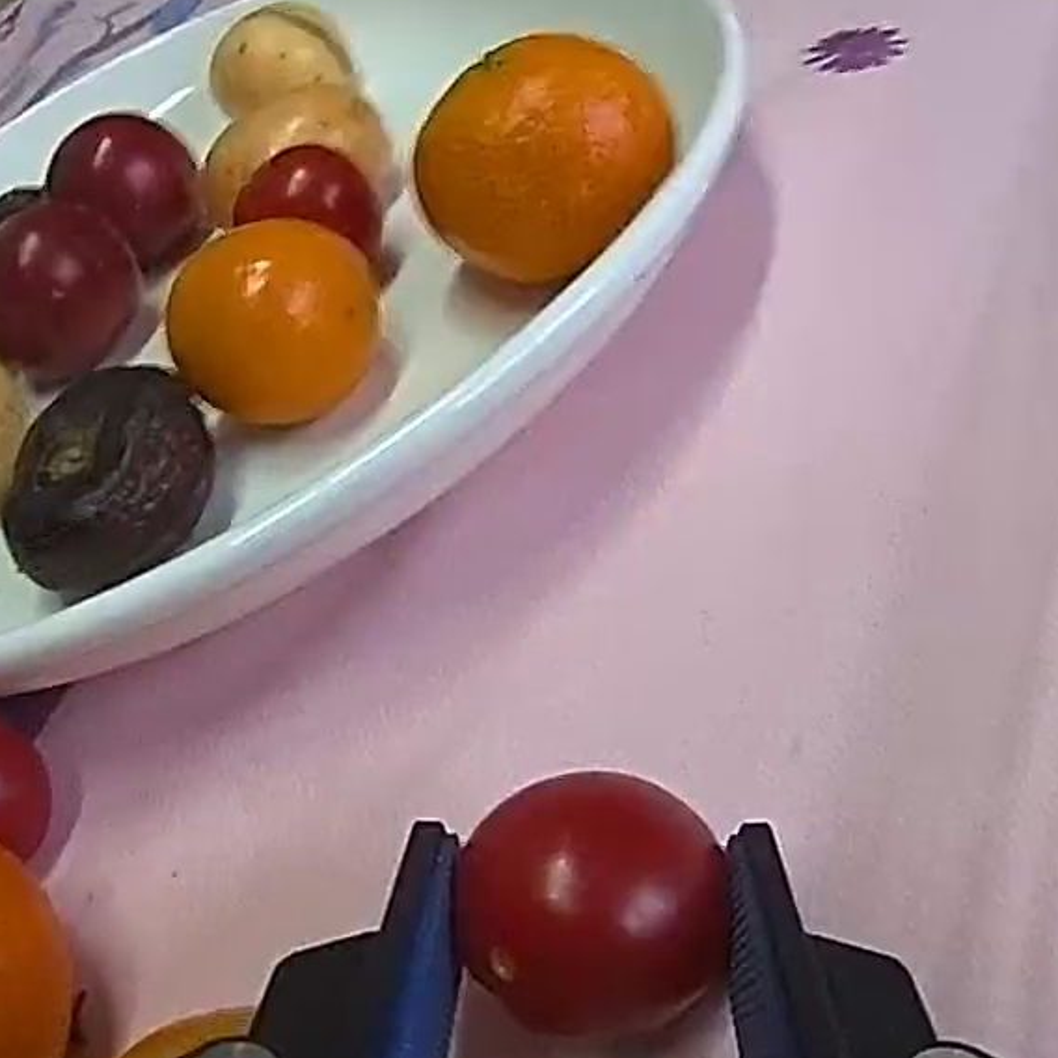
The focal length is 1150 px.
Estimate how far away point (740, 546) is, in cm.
16.4
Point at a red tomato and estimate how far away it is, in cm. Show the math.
Location: (593, 915)
Opposite edges: (592, 773), (592, 1036)
Apparent size = 1036 - 773 = 263 px
Real size ≈ 2.7 cm
Depth = focal length × real size / apparent size = 1150 × 2.7 / 263 = 11.8 cm
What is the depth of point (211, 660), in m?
0.18
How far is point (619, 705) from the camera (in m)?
0.15
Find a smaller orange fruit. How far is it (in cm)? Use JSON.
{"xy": [272, 310], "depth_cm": 17.9}
